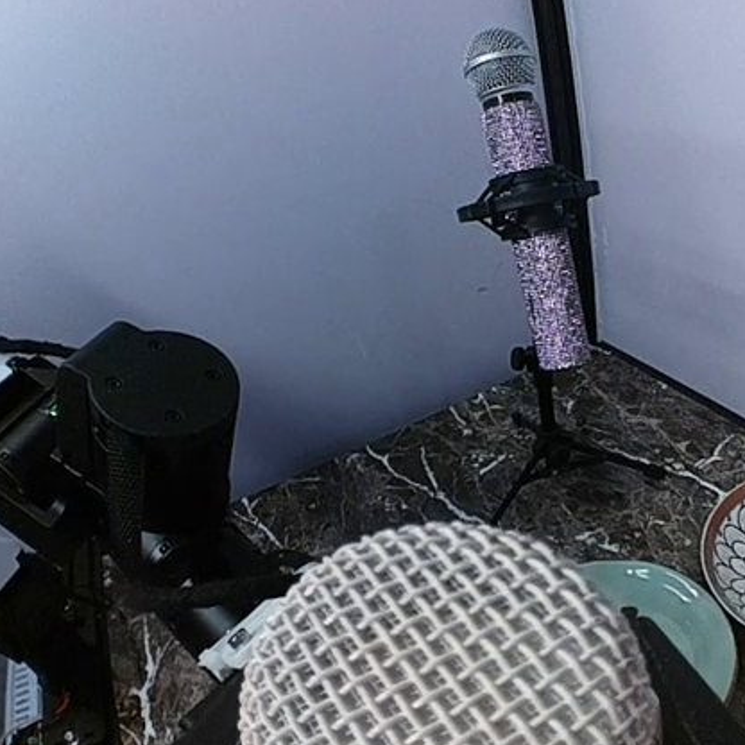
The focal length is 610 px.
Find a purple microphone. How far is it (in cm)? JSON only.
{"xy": [525, 201], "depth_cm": 37.8}
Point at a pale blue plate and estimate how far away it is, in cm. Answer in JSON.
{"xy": [692, 622], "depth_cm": 42.5}
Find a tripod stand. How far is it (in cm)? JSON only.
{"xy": [561, 452], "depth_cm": 59.7}
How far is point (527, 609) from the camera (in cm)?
6.4
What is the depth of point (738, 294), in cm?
62.4
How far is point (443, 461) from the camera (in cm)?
68.3
